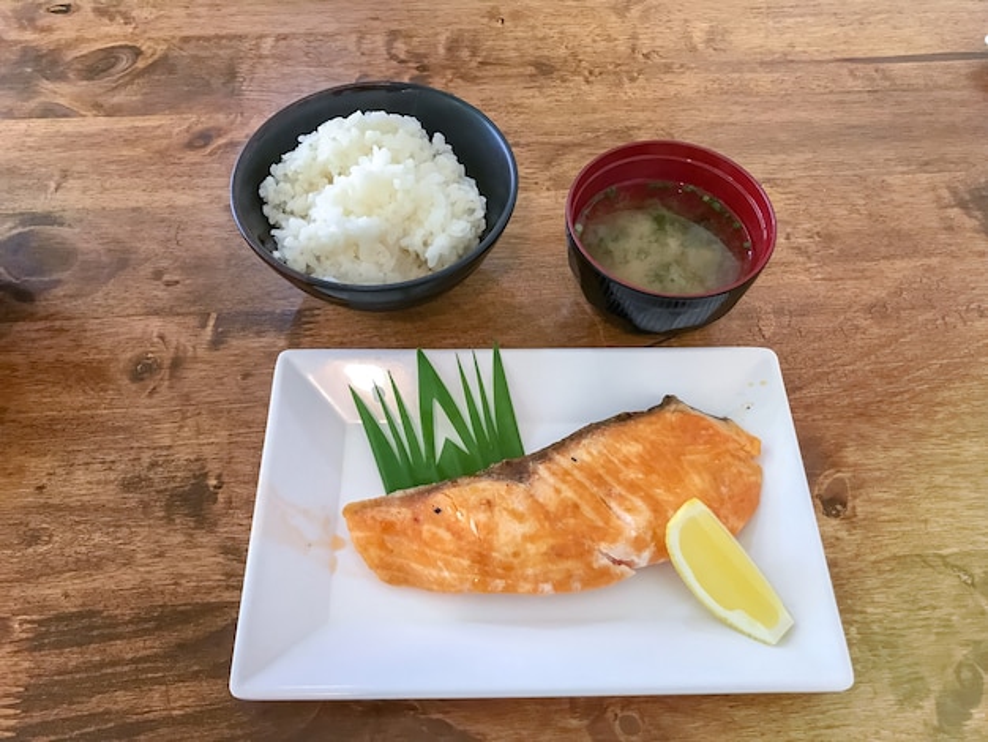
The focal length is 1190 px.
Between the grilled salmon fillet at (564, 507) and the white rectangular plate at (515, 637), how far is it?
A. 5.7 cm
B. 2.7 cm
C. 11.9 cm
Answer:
A
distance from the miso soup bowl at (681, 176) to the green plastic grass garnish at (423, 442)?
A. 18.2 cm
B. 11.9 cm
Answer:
A
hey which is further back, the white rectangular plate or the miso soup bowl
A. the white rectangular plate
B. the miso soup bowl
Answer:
B
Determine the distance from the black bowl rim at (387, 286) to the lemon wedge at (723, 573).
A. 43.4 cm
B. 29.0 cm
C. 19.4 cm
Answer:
C
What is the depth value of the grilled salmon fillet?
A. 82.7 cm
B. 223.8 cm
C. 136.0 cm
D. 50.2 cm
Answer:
D
